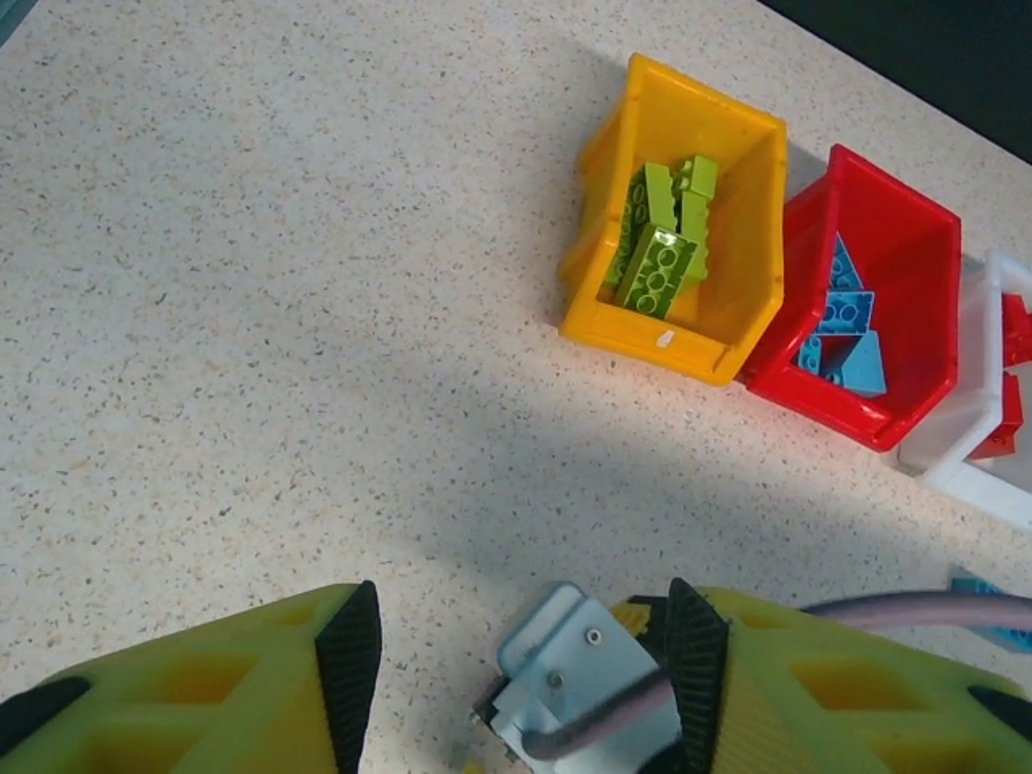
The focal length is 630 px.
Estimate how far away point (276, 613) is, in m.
0.078
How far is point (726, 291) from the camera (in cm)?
41.7
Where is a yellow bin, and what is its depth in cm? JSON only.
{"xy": [668, 120], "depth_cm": 42.2}
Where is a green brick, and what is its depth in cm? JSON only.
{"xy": [665, 265], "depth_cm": 39.8}
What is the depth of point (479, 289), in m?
0.399
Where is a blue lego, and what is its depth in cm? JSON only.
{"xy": [855, 370], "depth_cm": 44.3}
